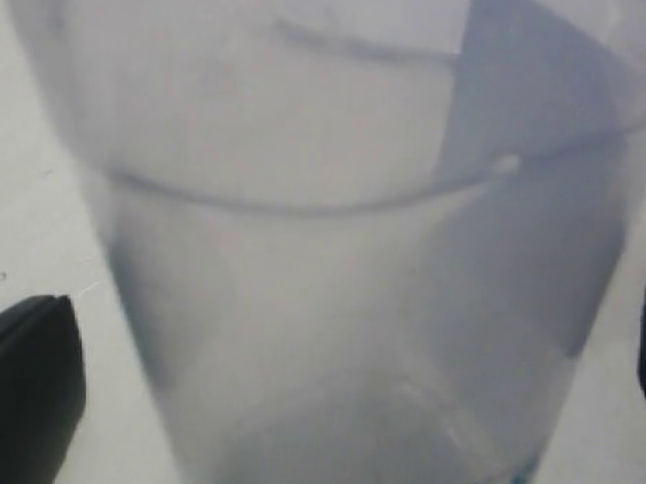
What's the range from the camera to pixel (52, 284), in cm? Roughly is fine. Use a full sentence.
In this image, the depth of pixel (52, 284) is roughly 22 centimetres.
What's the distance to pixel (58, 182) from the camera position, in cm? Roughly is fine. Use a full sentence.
Looking through the camera, pixel (58, 182) is about 25 centimetres away.
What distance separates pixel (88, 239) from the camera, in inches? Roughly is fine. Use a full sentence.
The camera is separated from pixel (88, 239) by 9 inches.
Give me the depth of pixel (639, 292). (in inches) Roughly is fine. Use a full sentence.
Seen from the camera, pixel (639, 292) lies at a depth of 8 inches.
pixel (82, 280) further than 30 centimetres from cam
nope
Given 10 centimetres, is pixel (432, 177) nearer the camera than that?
nope
